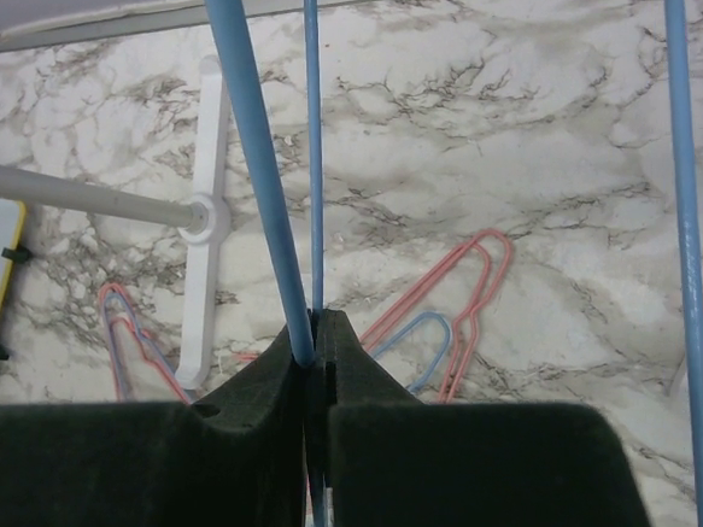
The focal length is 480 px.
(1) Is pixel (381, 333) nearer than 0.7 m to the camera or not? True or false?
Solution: True.
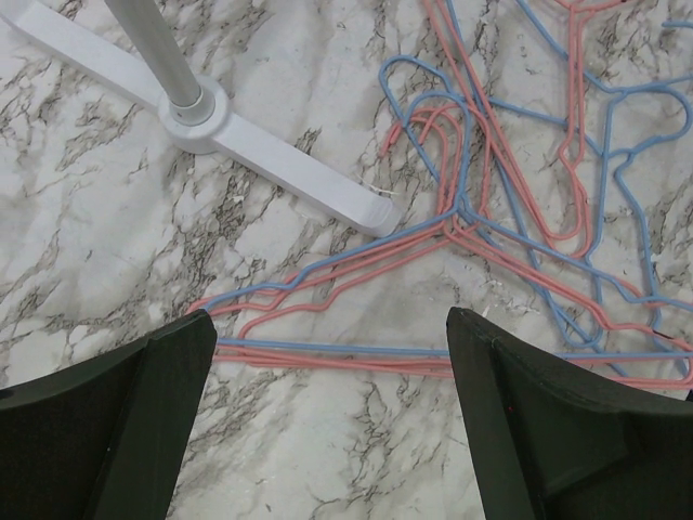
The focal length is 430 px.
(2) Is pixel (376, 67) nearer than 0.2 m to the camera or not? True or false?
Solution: False.
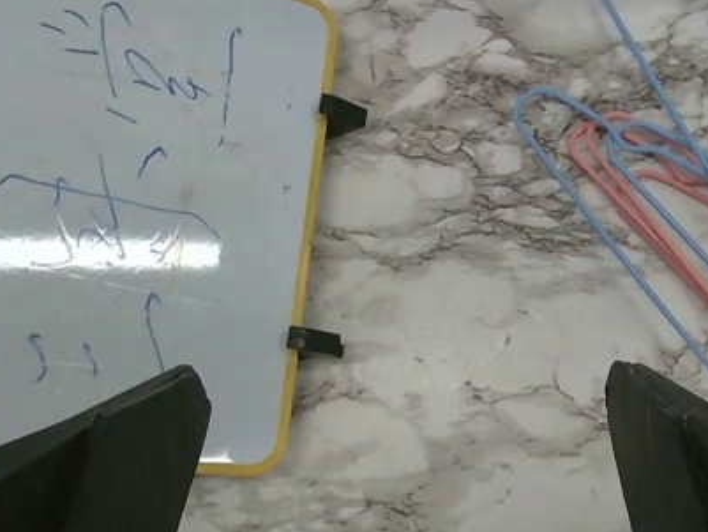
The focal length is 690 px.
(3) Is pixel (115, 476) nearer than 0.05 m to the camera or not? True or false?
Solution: False.
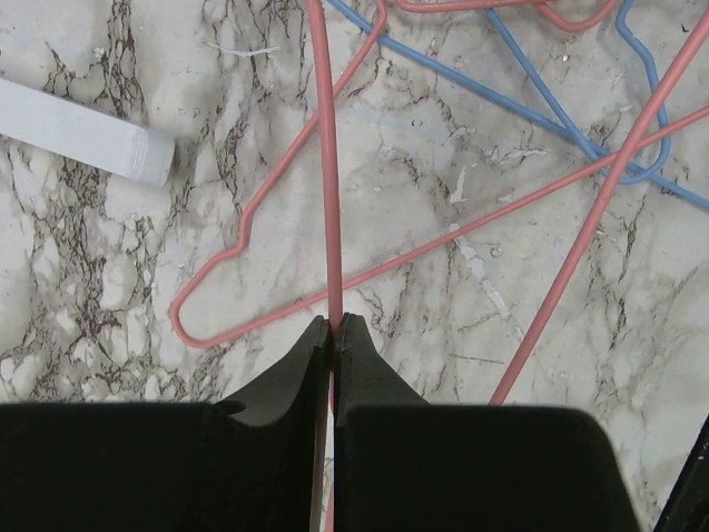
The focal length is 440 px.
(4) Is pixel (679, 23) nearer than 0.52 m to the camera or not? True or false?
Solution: True.
